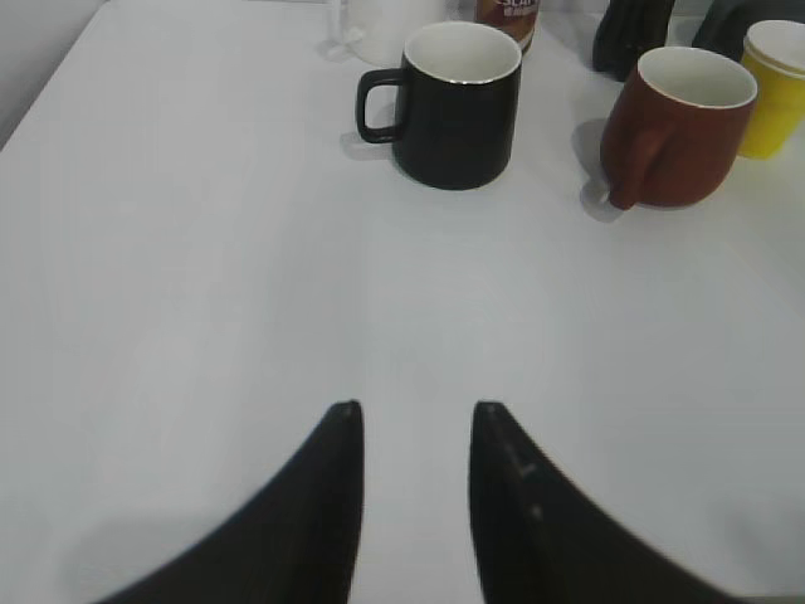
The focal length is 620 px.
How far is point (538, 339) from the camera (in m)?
0.36
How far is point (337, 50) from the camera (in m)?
0.58
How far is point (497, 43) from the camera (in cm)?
43.8
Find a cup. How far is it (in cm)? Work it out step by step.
Position in the image: (450, 135)
Edge pixels: (357, 92), (514, 113)
Size in pixels = sqrt((514 - 357)**2 + (113 - 92)**2) = 158 px
Real size ~ 10.8 cm
Distance from the camera = focal length * real size / size in pixels = 620 * 10.8 / 158 = 42.4 cm
